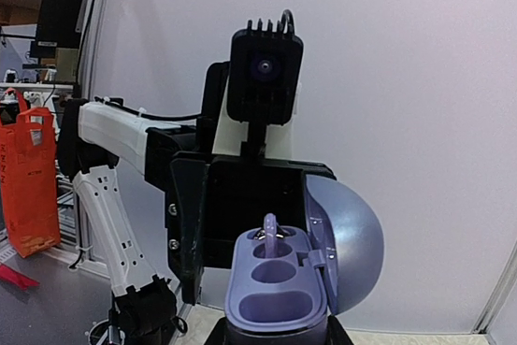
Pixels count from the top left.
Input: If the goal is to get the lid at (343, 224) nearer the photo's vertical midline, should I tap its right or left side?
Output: Right
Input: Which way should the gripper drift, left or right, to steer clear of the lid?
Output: Left
